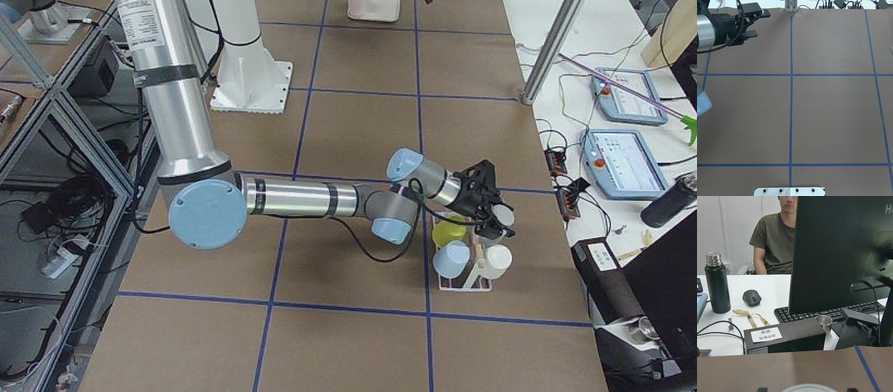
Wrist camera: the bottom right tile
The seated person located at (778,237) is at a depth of 1338 millimeters.
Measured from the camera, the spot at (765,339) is 512 millimeters away.
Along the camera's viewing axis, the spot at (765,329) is 551 millimeters out.
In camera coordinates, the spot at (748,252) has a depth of 2210 millimeters.
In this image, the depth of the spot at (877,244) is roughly 476 millimeters.
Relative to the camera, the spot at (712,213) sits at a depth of 1956 millimeters.
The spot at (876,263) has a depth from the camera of 511 millimeters.
